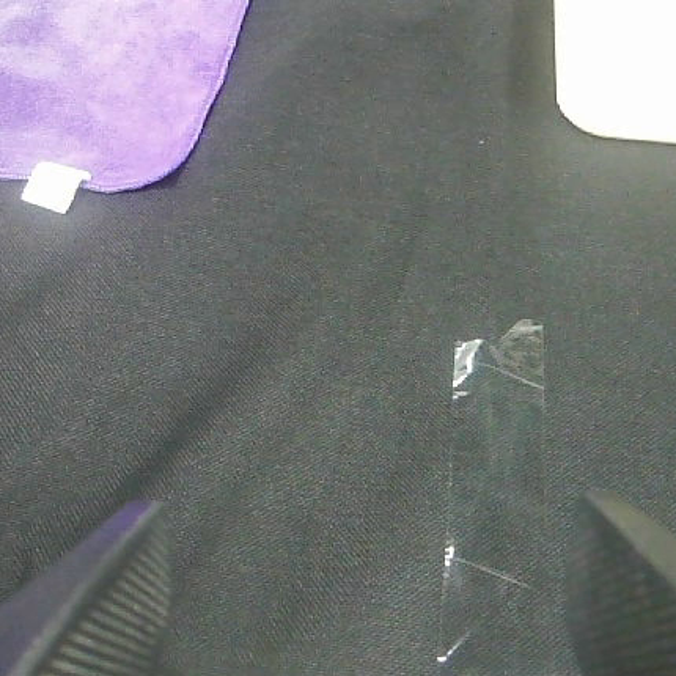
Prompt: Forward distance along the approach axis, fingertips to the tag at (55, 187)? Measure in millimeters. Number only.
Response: 356

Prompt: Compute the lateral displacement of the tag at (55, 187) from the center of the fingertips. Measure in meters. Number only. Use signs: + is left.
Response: 0.168

